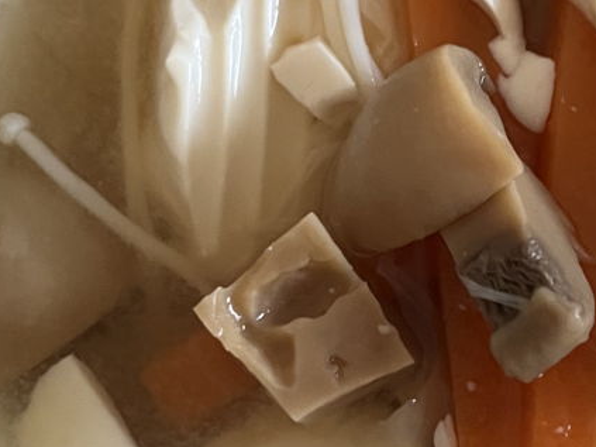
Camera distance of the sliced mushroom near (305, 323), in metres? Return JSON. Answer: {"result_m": 0.230}
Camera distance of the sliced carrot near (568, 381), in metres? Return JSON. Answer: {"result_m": 0.237}
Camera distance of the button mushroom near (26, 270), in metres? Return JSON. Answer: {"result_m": 0.240}
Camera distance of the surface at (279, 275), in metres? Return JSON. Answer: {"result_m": 0.231}
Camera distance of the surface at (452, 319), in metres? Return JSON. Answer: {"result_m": 0.239}
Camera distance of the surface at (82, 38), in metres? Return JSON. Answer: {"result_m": 0.254}
